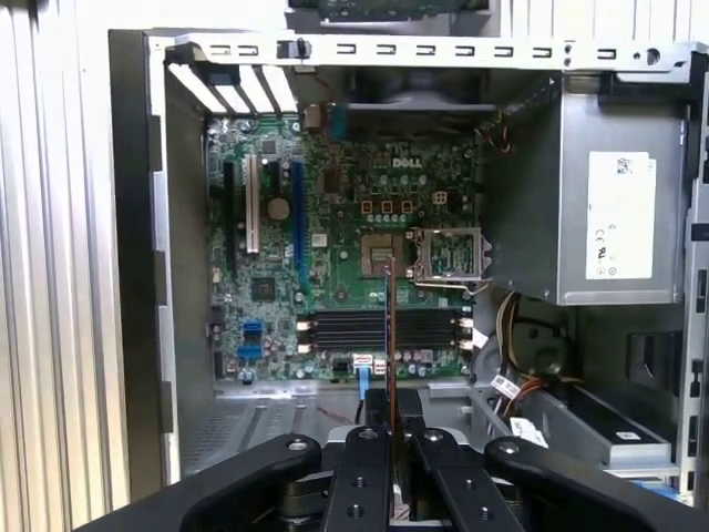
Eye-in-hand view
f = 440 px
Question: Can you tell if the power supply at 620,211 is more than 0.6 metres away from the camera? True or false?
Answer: False

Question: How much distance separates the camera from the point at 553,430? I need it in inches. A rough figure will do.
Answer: 14 inches

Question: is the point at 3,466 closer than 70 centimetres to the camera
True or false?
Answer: True

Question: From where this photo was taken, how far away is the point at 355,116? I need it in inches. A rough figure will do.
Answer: 11 inches

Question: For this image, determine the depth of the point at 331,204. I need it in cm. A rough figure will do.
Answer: 40 centimetres

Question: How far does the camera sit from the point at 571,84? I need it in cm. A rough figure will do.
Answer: 26 centimetres

